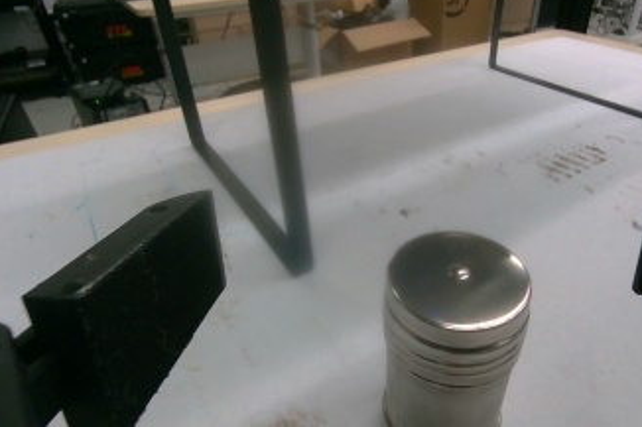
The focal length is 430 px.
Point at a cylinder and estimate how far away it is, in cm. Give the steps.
Pixel: (457, 294)
Edges: (385, 329), (524, 329)
Apparent size = 524 − 385 = 139 px
Actual size ≈ 3.8 cm
Depth = focal length × actual size ÷ apparent size = 430 × 3.8 ÷ 139 = 11.8 cm
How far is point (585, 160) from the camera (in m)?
0.334
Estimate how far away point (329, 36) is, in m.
2.232
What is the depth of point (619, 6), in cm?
283.3
